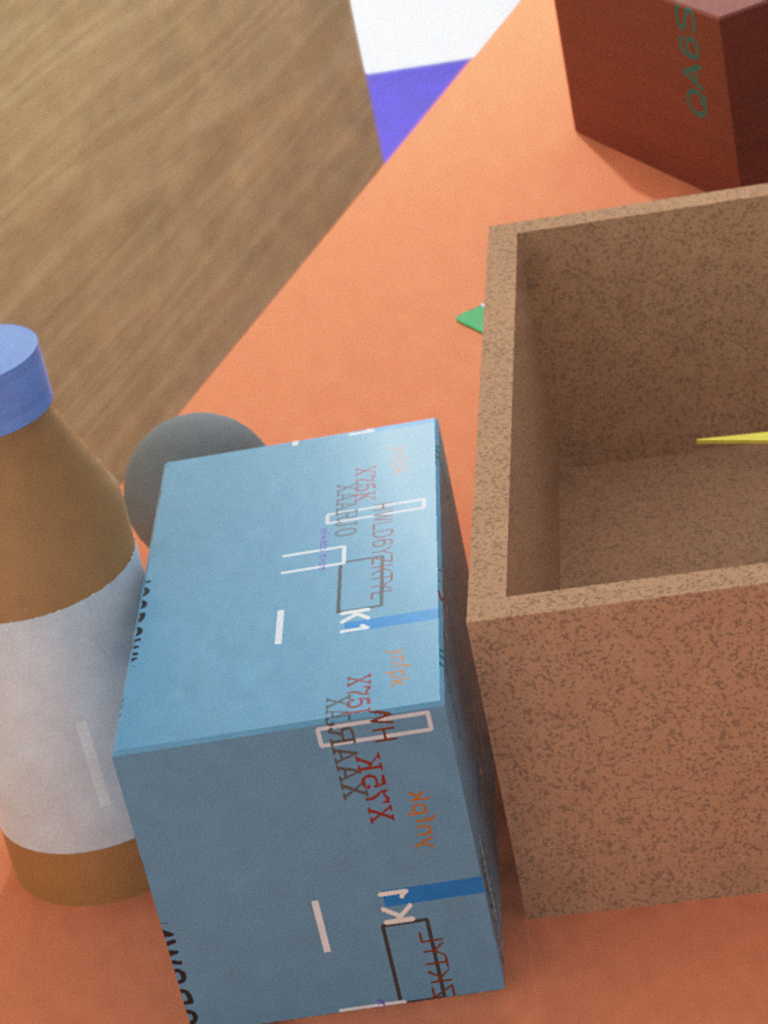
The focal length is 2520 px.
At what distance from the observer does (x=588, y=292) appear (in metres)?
0.672

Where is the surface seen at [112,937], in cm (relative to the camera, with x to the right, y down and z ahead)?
(-6.0, 9.4, 55.6)

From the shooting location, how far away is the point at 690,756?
51.1 centimetres

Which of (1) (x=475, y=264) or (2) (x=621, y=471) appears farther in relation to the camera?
(1) (x=475, y=264)

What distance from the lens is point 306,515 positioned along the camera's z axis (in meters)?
0.557

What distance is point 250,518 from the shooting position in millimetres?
560

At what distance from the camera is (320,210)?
1678 mm

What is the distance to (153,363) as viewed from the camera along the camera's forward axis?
4.782 ft

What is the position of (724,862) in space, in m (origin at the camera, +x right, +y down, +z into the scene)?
(0.071, 0.073, 0.524)

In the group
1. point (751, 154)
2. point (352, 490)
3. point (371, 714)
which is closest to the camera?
point (371, 714)

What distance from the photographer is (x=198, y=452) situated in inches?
26.33

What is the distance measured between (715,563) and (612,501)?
4.7 cm

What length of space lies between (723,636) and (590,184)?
1.348ft

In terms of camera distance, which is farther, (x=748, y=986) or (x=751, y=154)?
(x=751, y=154)

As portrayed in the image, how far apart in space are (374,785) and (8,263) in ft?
2.816

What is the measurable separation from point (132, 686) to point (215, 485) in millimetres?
82

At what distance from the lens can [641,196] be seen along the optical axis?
86.5 cm
